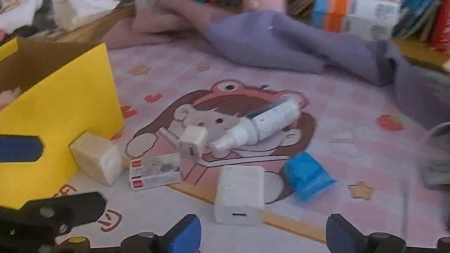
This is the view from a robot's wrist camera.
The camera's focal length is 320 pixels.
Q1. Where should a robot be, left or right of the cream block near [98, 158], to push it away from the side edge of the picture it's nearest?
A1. left

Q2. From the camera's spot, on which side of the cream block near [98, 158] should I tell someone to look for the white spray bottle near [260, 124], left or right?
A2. right

